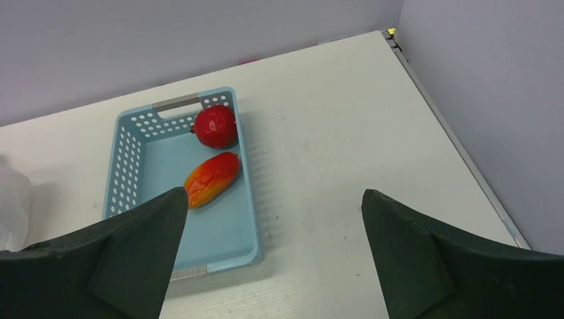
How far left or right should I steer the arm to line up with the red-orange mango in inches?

Left by 4.0 inches

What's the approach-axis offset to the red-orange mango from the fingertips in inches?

7.1 inches

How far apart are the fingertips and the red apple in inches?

13.6 inches

